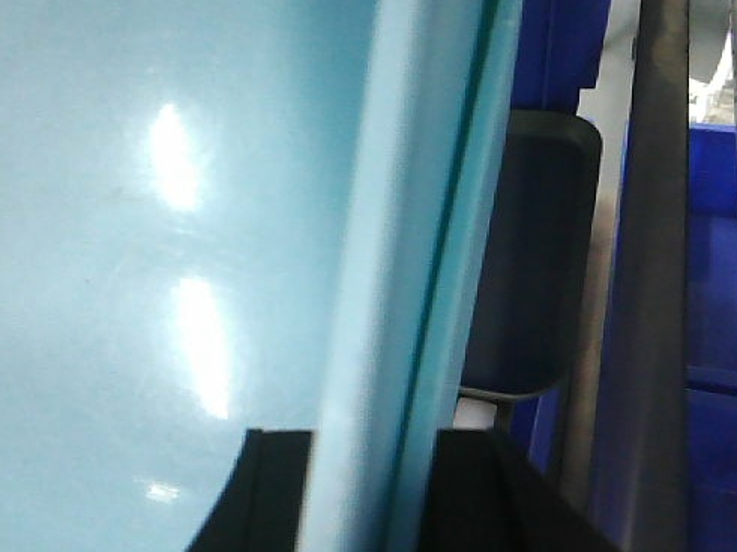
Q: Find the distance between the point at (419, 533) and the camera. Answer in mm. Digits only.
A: 91
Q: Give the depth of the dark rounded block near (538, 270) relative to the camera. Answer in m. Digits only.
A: 0.460
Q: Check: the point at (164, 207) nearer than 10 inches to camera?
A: yes
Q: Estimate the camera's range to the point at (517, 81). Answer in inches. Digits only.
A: 20.4
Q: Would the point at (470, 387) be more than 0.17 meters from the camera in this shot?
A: yes
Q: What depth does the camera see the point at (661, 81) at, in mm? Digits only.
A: 491
